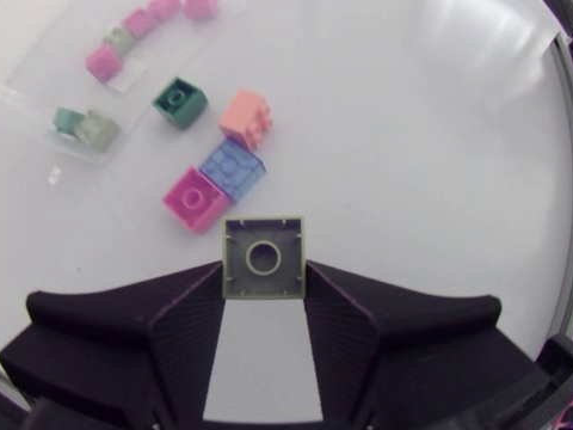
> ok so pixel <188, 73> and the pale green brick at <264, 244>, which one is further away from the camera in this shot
pixel <188, 73>
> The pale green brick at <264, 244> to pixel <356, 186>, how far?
around 102 mm
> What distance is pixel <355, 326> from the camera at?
around 55 mm
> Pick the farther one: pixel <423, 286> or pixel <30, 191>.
pixel <30, 191>
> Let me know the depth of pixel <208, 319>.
around 78 mm
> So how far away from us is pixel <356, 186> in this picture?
around 179 mm
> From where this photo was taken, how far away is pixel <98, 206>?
around 190 mm
